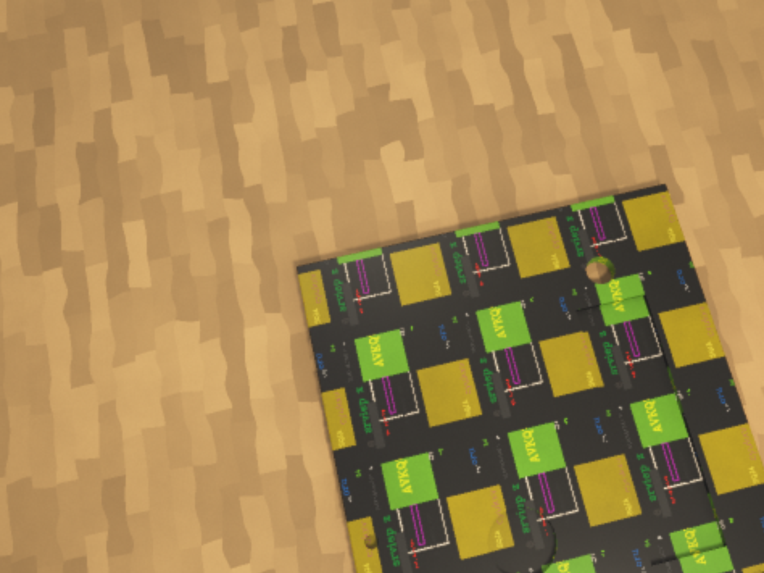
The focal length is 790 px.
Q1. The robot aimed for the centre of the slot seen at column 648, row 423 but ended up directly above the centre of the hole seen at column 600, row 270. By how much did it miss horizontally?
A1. 2.8 inches

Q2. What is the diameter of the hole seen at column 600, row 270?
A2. 0.5 inches

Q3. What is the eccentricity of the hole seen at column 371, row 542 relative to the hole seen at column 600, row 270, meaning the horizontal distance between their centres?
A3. 6.2 inches

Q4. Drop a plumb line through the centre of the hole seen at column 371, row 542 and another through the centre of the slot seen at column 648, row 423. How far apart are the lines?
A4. 5.1 inches

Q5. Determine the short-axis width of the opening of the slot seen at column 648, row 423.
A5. 1.3 inches

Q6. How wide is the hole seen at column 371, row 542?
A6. 0.2 inches

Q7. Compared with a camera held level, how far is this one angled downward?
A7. 73 deg

